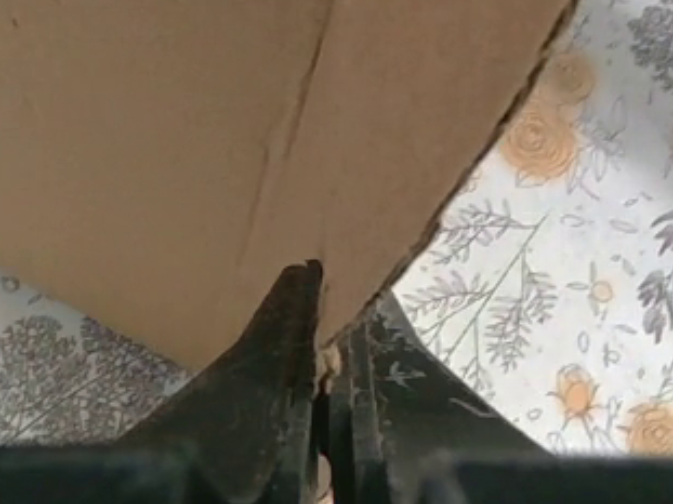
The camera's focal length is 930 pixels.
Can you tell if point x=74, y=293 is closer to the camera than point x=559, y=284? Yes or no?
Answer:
yes
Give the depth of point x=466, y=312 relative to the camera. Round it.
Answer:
approx. 0.38m
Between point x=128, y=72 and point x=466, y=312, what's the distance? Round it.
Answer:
approx. 0.24m
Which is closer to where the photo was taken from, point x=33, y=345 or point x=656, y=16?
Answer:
point x=33, y=345
